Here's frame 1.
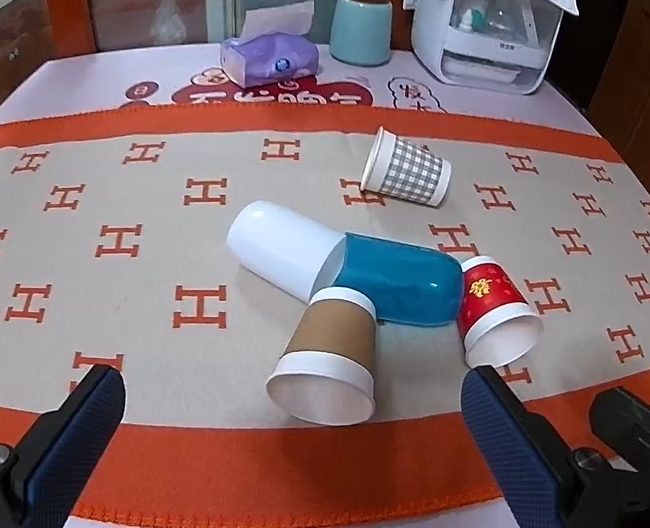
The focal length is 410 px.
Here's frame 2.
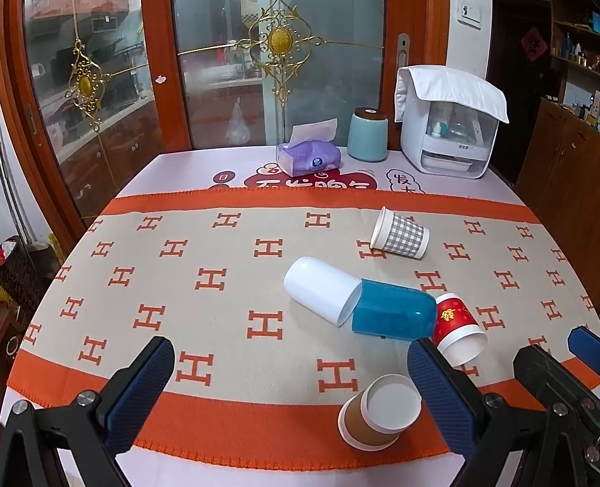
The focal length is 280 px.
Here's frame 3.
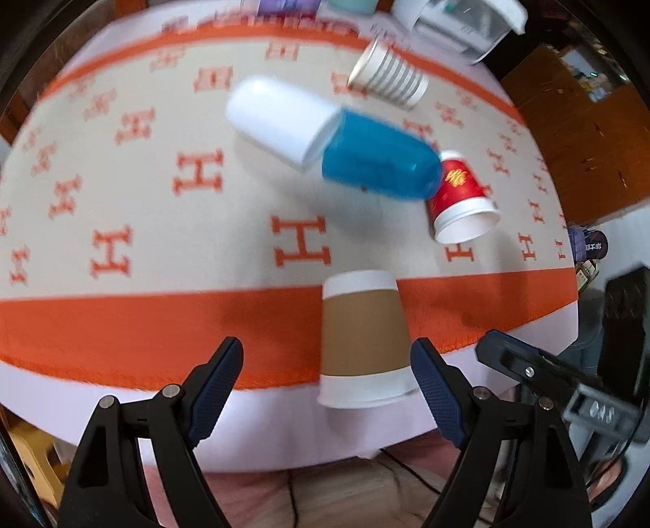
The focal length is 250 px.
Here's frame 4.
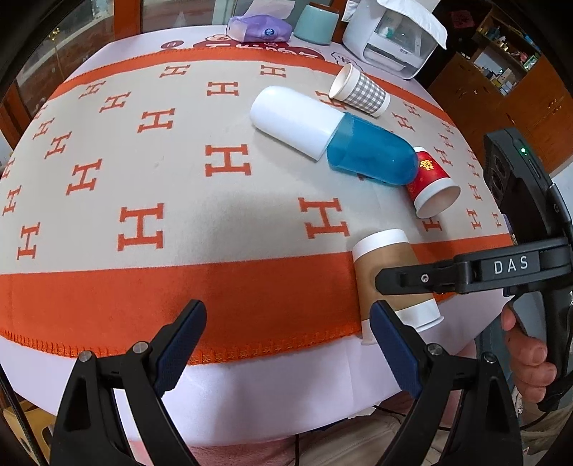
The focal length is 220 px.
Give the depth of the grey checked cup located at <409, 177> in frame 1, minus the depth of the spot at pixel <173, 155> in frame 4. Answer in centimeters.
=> 22.0
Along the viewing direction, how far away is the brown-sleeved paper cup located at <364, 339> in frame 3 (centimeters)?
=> 14.3
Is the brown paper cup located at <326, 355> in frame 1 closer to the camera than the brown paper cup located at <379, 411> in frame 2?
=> Nope
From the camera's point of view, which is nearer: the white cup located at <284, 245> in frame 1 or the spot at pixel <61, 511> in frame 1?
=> spot at pixel <61, 511> in frame 1
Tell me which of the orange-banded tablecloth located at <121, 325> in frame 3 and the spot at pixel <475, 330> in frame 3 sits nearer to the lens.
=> orange-banded tablecloth located at <121, 325> in frame 3
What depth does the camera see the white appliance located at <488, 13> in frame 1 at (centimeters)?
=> 58.4
